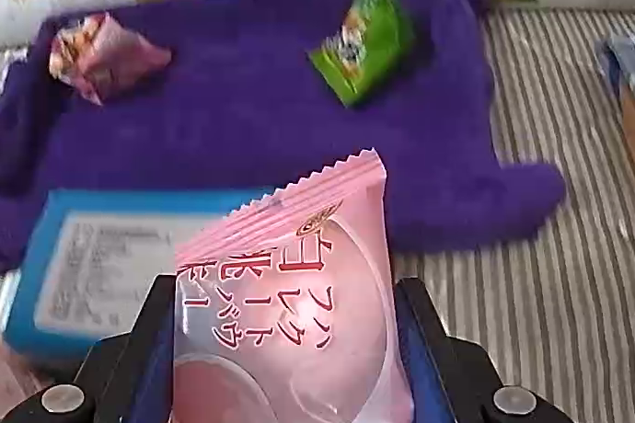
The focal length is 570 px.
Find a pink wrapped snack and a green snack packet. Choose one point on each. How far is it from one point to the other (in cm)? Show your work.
Pink wrapped snack: at (102, 53), depth ≈ 38.5 cm
Green snack packet: at (365, 49), depth ≈ 36.3 cm
Offset in the image plane ≈ 18.3 cm
Depth offset = 38.5 - 36.3 = 2.2 cm
Total distance = sqrt(offset in the image plane^2 + depth offset^2) = sqrt(18.3^2 + 2.2^2) = 18.4 cm
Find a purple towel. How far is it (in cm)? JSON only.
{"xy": [244, 111], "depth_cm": 38.5}
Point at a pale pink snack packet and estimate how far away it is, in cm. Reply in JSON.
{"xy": [302, 349], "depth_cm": 9.6}
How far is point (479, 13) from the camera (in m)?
0.41
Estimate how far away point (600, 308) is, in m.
0.25
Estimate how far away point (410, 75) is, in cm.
37.7
